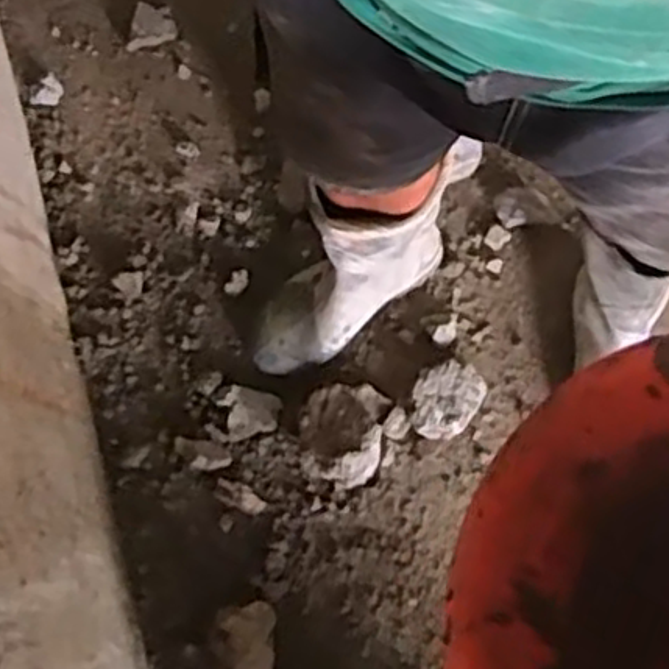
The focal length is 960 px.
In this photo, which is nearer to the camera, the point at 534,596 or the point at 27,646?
the point at 534,596

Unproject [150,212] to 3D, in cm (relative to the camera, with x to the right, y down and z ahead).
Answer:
(-24.6, -16.4, 127.2)

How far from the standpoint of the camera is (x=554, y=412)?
560 millimetres

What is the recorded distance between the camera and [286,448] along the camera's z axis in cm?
117.5

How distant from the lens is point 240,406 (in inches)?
46.51

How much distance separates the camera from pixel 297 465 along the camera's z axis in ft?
3.841

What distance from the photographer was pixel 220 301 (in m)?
1.227

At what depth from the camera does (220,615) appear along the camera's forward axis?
1105 mm

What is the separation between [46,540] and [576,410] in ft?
1.758

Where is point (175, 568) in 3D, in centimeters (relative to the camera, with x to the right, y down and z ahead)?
(-18.6, 27.1, 115.5)

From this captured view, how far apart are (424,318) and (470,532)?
0.667m

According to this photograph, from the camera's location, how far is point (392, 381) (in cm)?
119.2

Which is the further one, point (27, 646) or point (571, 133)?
point (27, 646)

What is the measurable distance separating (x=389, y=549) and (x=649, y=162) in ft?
2.203

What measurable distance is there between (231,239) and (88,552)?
446mm

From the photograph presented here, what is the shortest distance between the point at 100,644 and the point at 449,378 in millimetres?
488

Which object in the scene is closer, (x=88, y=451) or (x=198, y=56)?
(x=88, y=451)

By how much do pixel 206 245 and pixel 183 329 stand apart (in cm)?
11.9

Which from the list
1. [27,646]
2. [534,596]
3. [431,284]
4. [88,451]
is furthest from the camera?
[431,284]

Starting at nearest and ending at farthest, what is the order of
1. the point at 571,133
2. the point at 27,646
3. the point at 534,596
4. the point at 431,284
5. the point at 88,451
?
the point at 571,133, the point at 534,596, the point at 27,646, the point at 88,451, the point at 431,284

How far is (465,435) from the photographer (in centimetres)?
119.1

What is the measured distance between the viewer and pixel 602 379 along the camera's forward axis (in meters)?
0.544

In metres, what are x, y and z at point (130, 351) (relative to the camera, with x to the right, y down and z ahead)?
(-0.256, 0.020, 1.212)
